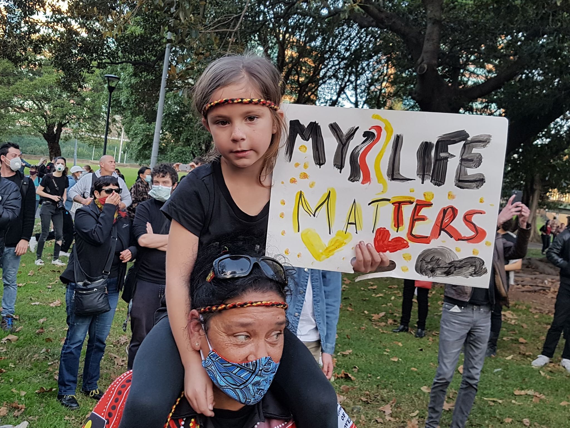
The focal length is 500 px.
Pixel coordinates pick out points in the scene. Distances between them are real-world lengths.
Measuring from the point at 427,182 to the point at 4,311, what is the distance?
6.45 meters

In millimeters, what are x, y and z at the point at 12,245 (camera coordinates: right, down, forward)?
(-3548, 408, 6477)

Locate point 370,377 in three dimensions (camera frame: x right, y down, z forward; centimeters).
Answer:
(115, 220, 668)

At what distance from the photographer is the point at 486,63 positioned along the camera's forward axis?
39.9 feet

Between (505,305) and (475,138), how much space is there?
4.15m

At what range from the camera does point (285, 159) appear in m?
2.23

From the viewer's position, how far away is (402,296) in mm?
11586

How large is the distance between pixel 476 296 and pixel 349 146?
318cm

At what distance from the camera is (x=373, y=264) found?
2.20m

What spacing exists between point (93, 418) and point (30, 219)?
211 inches

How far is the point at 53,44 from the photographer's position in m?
14.0

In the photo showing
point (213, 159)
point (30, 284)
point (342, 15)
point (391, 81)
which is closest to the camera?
point (213, 159)

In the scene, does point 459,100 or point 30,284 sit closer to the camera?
point 30,284

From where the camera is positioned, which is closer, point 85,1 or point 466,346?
point 466,346

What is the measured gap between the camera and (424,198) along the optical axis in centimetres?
224

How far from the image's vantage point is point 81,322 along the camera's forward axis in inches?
194

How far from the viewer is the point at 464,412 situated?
4.84 meters

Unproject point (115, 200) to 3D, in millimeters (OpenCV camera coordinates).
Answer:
(-1699, -138, 4996)

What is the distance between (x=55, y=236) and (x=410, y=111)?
10769 millimetres

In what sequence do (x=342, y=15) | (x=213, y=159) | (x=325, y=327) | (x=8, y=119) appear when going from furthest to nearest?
(x=8, y=119), (x=342, y=15), (x=325, y=327), (x=213, y=159)

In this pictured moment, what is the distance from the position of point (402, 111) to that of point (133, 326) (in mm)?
3671

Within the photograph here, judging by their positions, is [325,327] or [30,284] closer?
[325,327]

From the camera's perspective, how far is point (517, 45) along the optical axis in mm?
10508
